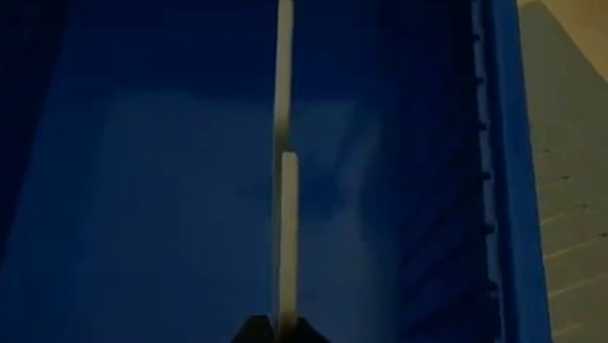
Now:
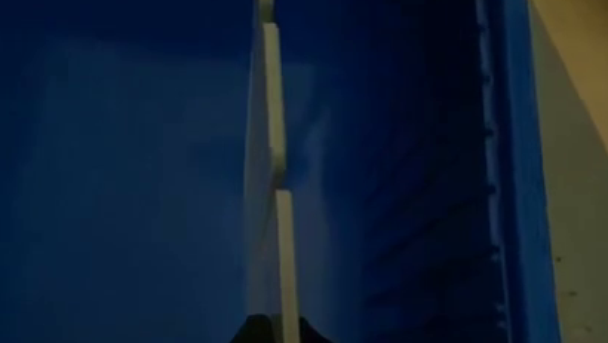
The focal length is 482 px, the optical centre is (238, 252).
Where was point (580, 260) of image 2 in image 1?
out of view
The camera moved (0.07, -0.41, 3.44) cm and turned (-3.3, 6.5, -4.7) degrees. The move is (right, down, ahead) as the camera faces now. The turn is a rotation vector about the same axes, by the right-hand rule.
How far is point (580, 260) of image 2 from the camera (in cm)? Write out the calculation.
Match in image 1: out of view, so can't triangulate
Estimated depth ≈ 40.4 cm
